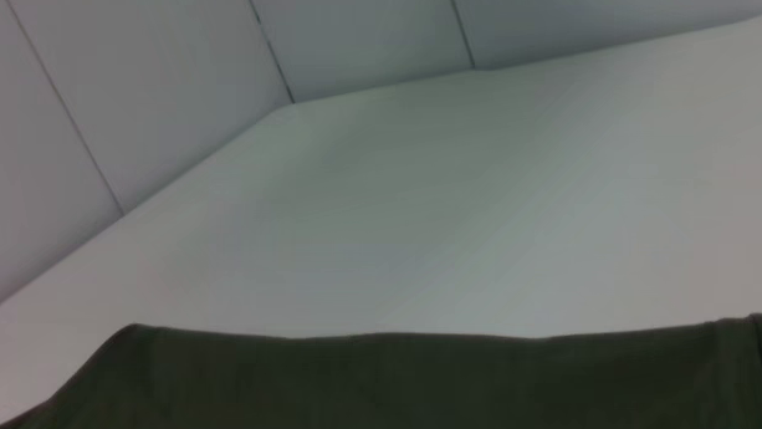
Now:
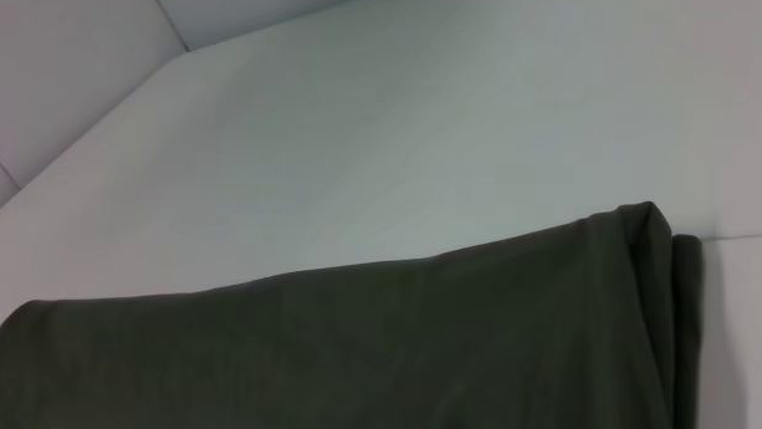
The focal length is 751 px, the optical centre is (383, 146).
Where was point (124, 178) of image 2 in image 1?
[227, 216]
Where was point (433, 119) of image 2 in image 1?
[543, 198]
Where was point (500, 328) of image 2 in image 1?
[615, 423]
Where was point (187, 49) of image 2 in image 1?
[292, 99]
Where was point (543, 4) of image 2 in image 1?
[663, 96]
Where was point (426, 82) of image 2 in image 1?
[537, 160]
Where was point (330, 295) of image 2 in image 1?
[432, 361]
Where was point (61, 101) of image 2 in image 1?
[173, 135]
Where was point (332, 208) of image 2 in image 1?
[436, 273]
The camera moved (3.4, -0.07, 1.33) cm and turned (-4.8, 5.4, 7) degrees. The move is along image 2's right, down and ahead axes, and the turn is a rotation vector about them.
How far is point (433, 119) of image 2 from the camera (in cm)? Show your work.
Same point in image 1: (543, 198)
Lens distortion: small
Corrected for the turn = (543, 198) rotated by (4.8, -5.4, -7) degrees = (471, 120)
Shift in x = 471 - 433 = 38 px
Pixels from centre = 471 - 383 = 88 px
Depth = (focal length × move right - pixels from centre × move ahead) / shift = (751 × 3.4 - 88 × 1.33) / 38 = (2553.4 - 117.04) / 38 = 2436.36 / 38 = 64.1 cm
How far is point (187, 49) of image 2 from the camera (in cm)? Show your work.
Same point in image 1: (292, 99)
Lens distortion: small
Corrected for the turn = (292, 99) rotated by (4.8, -5.4, -7) degrees = (209, 50)
Shift in x = 209 - 187 = 22 px
Pixels from centre = 209 - 383 = -174 px
Depth = (focal length × move right - pixels from centre × move ahead) / shift = (751 × 3.4 - (-174) × 1.33) / 22 = (2553.4 - (-231.42)) / 22 = 2784.82 / 22 = 126.6 cm
